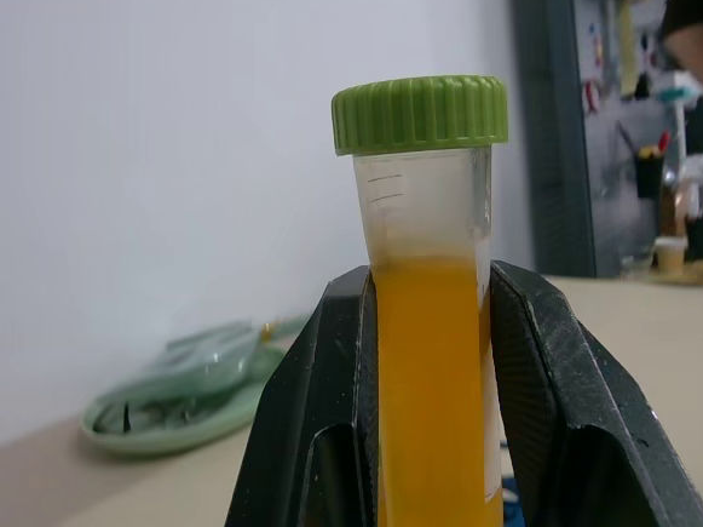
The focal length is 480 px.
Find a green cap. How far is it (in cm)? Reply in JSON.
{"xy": [418, 114], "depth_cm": 7.7}
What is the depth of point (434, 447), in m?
0.096
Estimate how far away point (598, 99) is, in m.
1.183
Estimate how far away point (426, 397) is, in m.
0.094
